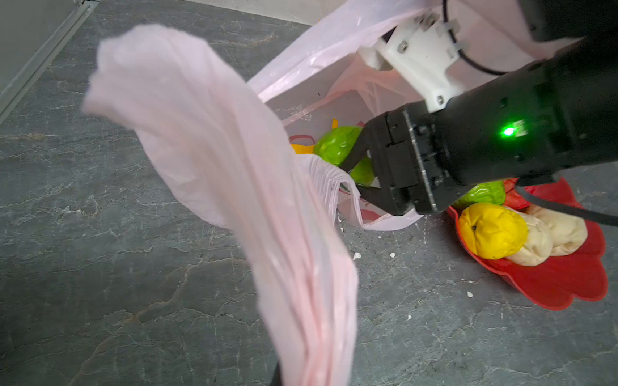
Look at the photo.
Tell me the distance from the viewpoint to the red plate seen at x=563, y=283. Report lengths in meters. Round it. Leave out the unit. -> 0.32
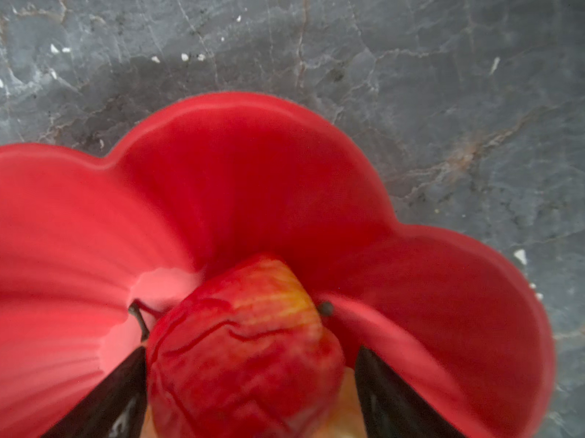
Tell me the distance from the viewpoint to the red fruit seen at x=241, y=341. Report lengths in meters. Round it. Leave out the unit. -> 0.07
